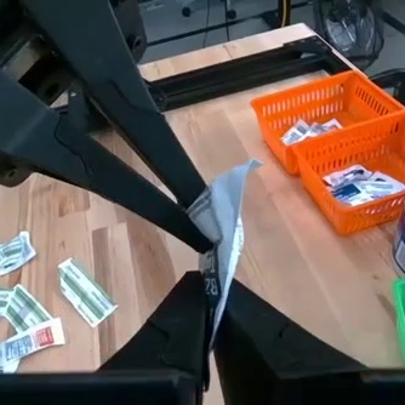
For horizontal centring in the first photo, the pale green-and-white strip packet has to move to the right.
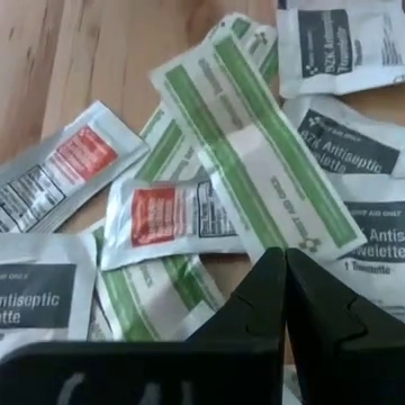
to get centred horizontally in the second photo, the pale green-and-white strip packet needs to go left.
